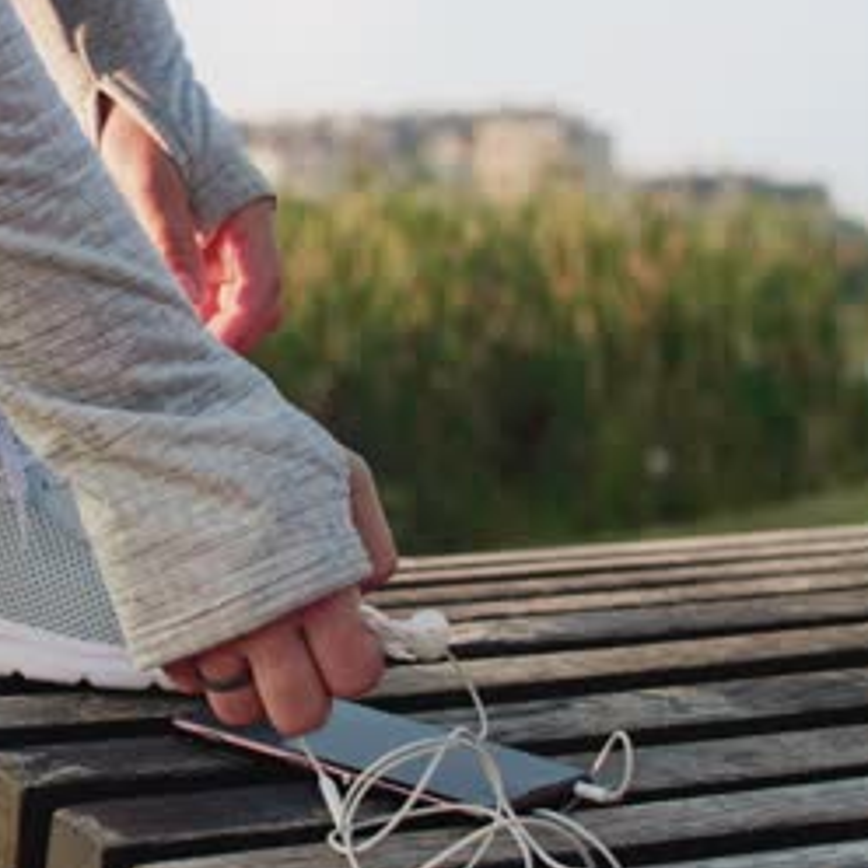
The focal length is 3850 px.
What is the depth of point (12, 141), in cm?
140.6
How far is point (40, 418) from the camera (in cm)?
140.4
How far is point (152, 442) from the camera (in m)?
1.381
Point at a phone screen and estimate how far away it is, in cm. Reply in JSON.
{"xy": [386, 736], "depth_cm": 152.5}
